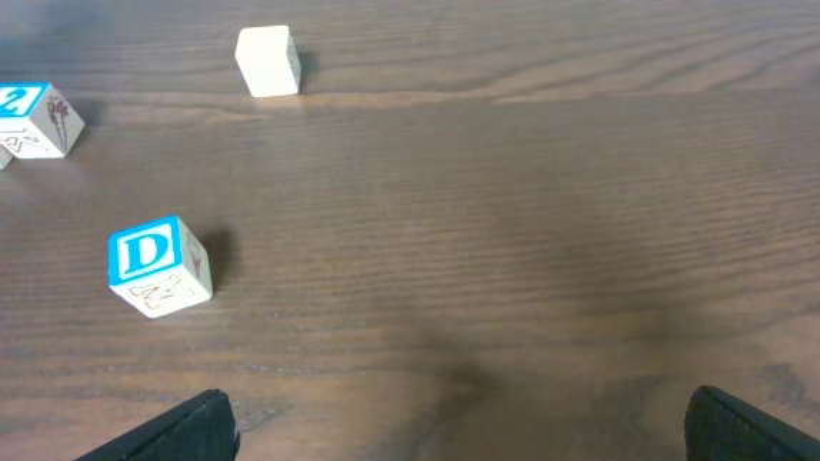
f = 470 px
Looking at the image, does the block at (160, 279) sit to the right of the end effector?
Answer:
no
